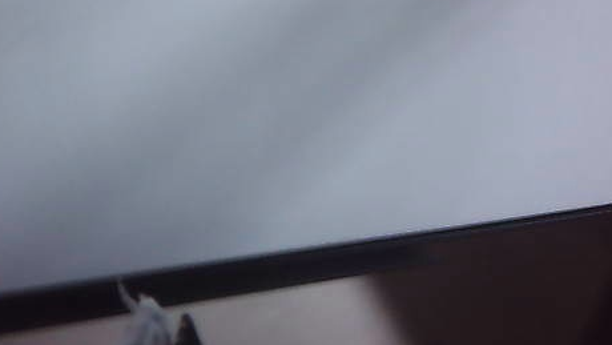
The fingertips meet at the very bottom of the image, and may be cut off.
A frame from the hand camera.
I want to know the distance between the gripper fingertips and the whiteboard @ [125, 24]. (Unit: centimeters) Digits only.
29.6
